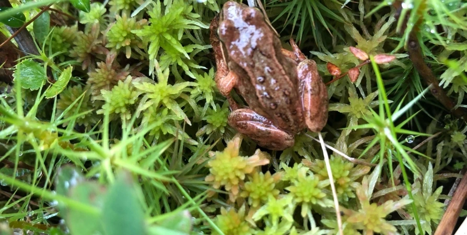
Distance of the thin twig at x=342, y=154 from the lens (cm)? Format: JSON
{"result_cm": 11.0}
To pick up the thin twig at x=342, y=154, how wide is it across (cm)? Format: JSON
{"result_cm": 0.1}
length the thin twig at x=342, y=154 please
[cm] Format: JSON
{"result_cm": 2.2}
